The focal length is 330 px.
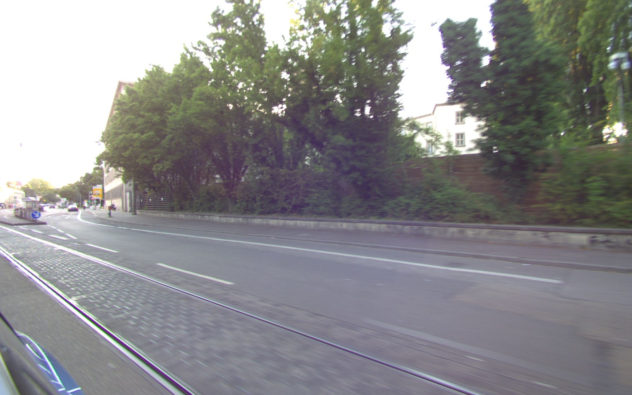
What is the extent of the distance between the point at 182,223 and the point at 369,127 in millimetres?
17853

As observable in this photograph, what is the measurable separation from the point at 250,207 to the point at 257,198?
1272 millimetres

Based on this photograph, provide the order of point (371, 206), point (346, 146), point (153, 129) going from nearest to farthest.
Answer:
point (346, 146) < point (371, 206) < point (153, 129)

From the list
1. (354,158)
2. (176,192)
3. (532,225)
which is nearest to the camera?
(532,225)

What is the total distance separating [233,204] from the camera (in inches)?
924

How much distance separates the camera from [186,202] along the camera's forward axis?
30369 millimetres

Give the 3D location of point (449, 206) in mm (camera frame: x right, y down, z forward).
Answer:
(4775, 296, 11939)

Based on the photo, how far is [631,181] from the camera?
29.7 ft

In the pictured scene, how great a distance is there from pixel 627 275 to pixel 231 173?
20551 mm

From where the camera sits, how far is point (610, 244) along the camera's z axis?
862 cm

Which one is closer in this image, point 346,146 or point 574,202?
point 574,202

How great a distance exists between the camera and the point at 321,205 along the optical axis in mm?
16440

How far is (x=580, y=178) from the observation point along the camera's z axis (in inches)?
372

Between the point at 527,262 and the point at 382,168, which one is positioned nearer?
the point at 527,262

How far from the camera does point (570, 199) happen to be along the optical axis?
38.7ft

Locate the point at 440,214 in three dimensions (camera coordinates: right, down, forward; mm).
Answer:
(4527, 607, 12137)

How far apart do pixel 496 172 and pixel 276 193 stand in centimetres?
1172

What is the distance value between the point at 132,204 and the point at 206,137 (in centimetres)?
3186

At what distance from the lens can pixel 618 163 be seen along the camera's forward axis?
1097cm

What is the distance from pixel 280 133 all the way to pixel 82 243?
37.5 ft

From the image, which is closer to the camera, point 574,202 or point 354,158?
point 574,202

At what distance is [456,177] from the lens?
14498 mm

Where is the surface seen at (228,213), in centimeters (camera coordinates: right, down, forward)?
(-639, 114, 2402)
